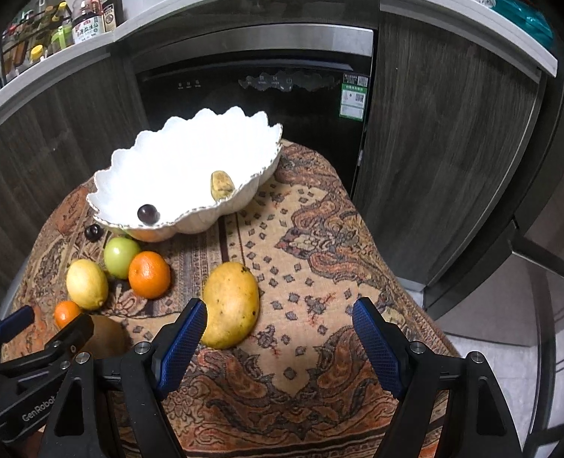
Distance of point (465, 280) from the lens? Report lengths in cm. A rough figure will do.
Roughly 44 cm.
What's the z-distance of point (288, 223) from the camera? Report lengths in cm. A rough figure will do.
Roughly 27 cm.
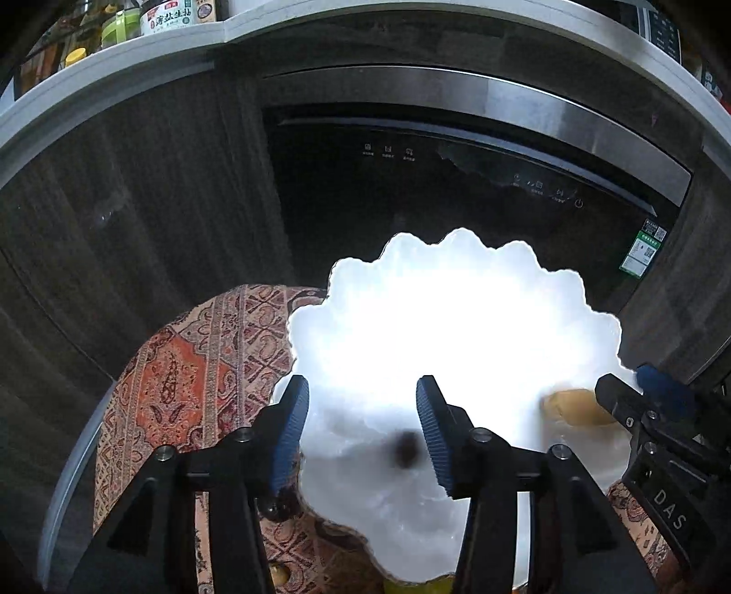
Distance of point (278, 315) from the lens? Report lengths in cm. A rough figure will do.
Roughly 29 cm.
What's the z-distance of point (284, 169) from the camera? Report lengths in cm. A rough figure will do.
Roughly 40 cm.
